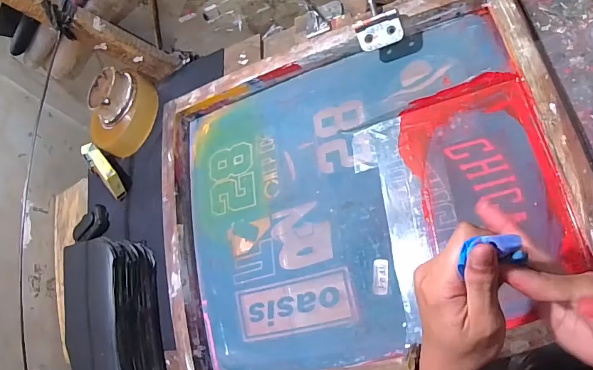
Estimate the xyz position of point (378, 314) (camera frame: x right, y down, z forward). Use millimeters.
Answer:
(86, 148, 481)

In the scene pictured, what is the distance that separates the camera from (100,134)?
0.755 meters

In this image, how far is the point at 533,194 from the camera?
432 mm

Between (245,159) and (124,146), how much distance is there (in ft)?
0.865

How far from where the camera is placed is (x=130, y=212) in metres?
0.743

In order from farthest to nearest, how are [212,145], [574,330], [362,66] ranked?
1. [212,145]
2. [362,66]
3. [574,330]

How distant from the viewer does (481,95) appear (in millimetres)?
489

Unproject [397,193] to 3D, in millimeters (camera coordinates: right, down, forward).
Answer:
(118, 10, 507)

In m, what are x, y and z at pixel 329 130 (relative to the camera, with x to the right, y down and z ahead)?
(0.043, -0.071, 0.582)

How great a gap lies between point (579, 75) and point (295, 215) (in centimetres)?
40.2

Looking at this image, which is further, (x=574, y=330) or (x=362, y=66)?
(x=362, y=66)

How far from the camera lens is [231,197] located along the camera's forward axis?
629mm

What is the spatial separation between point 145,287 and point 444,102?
0.513 metres

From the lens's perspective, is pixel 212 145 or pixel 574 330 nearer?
pixel 574 330

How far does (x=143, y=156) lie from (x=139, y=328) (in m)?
0.303

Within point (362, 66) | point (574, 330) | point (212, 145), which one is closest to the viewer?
point (574, 330)

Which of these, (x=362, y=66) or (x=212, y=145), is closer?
(x=362, y=66)

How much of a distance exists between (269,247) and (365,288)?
0.471 feet

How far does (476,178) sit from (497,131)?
6.3cm

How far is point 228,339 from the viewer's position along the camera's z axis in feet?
1.888

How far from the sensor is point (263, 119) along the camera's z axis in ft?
2.110

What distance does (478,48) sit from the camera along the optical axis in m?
0.516

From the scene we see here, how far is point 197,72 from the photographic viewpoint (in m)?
0.767
